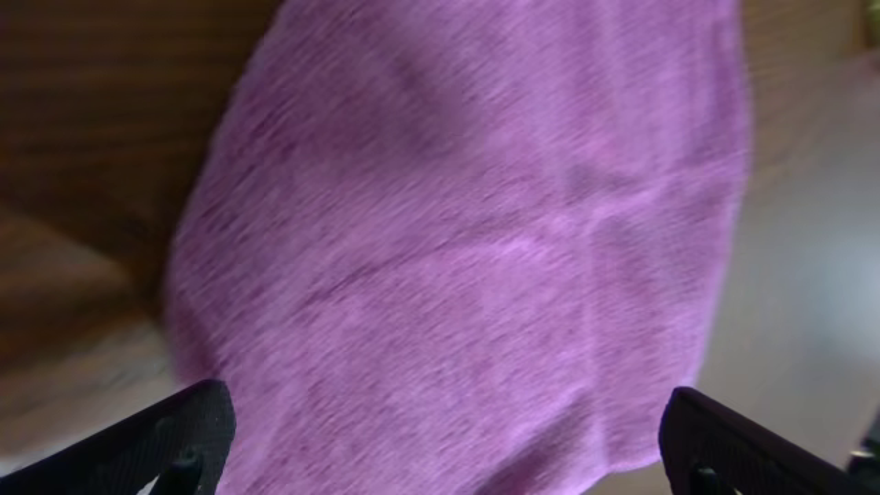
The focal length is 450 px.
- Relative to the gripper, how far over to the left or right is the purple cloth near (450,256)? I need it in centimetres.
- right: 0.3 centimetres
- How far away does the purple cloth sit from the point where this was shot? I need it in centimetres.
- 16.0 centimetres
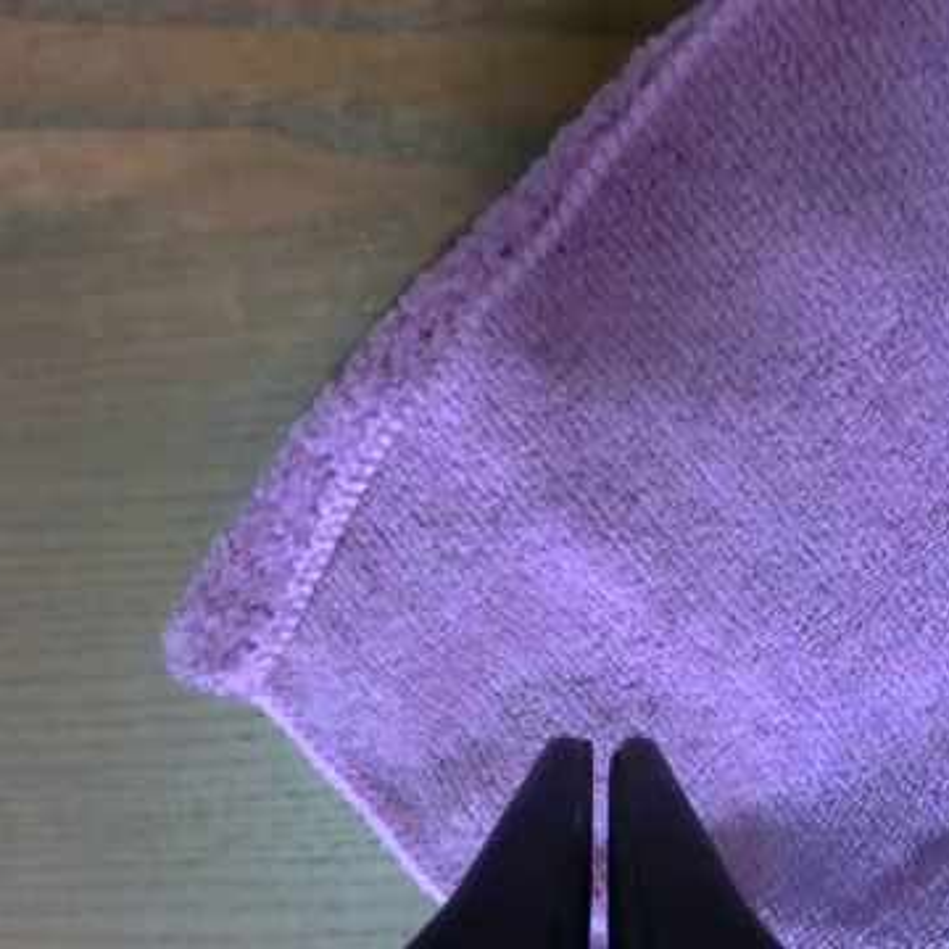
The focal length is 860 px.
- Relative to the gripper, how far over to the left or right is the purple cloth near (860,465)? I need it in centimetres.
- right: 4.3 centimetres
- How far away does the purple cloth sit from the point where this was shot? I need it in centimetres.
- 13.6 centimetres
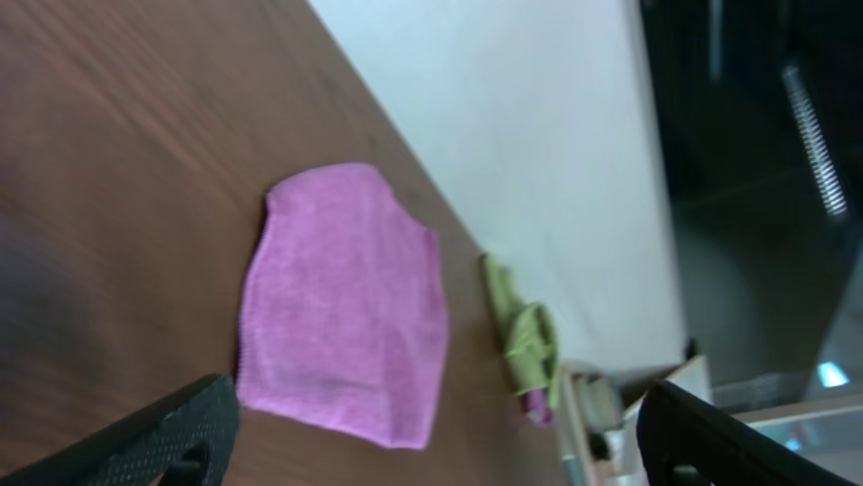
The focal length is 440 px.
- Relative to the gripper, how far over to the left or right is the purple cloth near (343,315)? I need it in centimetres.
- left: 7.9 centimetres
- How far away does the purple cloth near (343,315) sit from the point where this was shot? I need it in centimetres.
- 37.6 centimetres
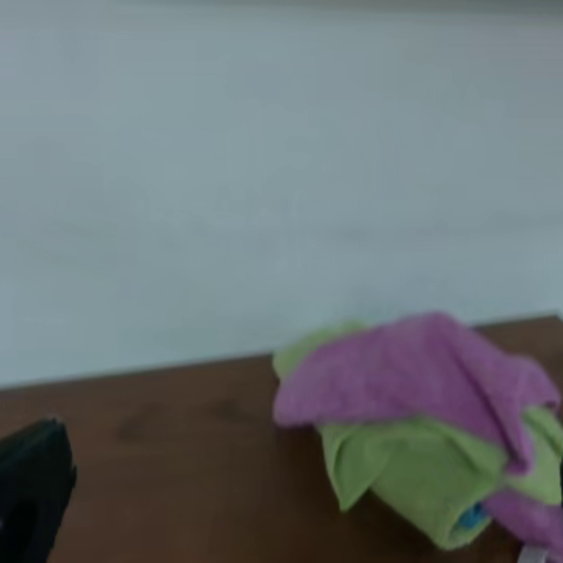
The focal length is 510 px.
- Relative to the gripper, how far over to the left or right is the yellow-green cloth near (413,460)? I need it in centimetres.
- right: 7.6 centimetres
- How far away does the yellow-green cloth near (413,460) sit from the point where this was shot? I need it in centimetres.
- 38.9 centimetres
